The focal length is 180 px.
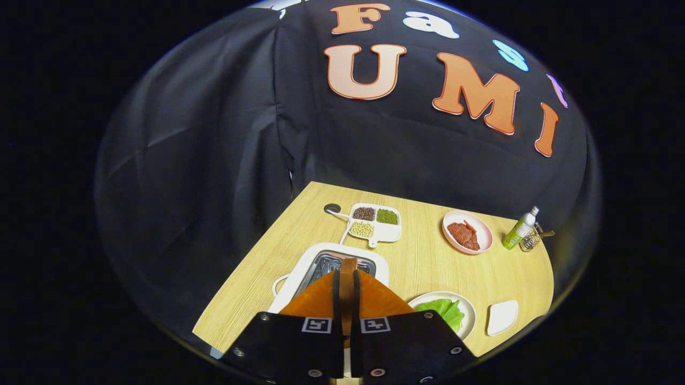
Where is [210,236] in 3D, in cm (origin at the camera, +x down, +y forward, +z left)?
(18.6, 59.0, 60.9)

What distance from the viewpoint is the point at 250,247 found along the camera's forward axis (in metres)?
0.82

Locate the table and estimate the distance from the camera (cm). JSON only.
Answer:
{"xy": [460, 278], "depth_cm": 34.2}

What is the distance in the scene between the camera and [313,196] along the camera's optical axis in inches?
24.68

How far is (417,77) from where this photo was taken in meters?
0.45

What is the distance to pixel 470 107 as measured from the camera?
429mm

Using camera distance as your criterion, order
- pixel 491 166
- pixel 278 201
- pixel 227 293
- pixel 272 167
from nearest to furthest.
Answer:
pixel 227 293, pixel 491 166, pixel 272 167, pixel 278 201

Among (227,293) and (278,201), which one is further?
(278,201)

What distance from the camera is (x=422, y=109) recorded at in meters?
0.52

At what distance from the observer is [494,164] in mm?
517

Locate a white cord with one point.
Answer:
(342, 240)

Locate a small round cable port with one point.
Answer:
(332, 208)

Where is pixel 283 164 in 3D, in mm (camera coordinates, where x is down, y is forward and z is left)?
(-204, 846, 329)

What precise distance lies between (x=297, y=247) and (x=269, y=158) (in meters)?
0.56

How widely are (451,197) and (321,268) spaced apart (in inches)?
27.27

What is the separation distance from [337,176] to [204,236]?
727 mm

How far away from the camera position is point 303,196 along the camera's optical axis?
62.3cm

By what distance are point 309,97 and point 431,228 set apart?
79.9 cm

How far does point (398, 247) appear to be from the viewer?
0.44 meters

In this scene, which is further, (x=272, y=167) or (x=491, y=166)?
(x=272, y=167)
